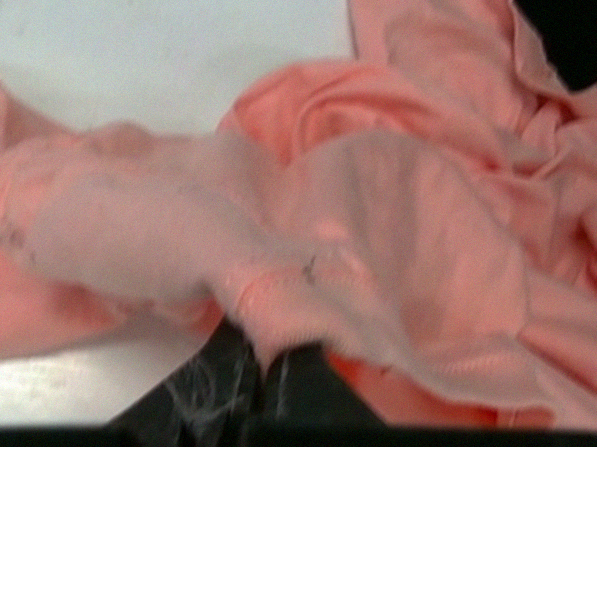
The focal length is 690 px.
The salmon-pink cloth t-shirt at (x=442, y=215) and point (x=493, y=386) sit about 9.6 centimeters from each other.
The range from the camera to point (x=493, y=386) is 18.0 centimeters.
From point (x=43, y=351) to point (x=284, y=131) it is 13.7 centimeters.
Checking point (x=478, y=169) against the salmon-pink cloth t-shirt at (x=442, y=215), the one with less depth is the salmon-pink cloth t-shirt at (x=442, y=215).
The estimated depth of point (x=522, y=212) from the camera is 32.6 centimeters.
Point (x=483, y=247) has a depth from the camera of 27.3 centimeters.
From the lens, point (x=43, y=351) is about 27.4 centimeters away.
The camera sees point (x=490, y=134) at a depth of 30.4 centimeters.
